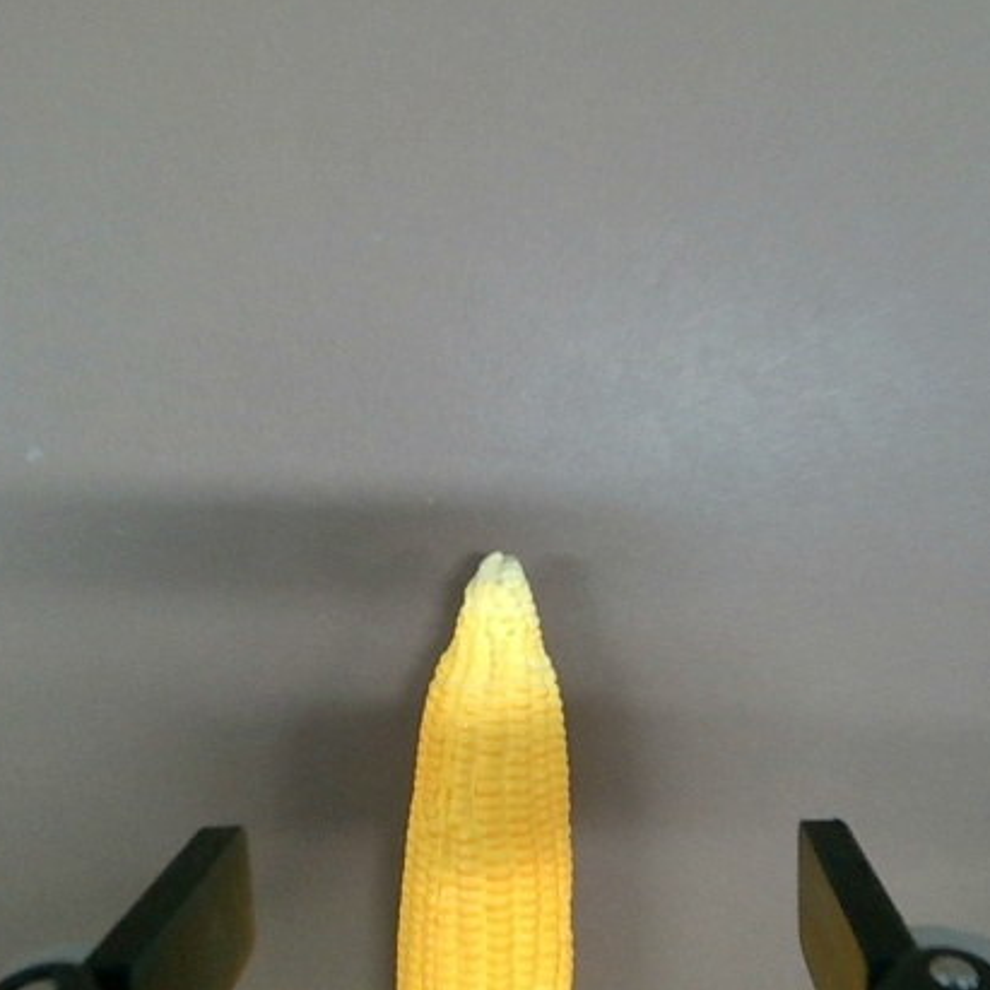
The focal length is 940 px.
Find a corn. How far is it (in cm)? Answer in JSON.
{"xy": [482, 947], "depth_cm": 23.4}
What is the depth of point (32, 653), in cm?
27.2
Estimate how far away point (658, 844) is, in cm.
28.3
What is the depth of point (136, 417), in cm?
27.0
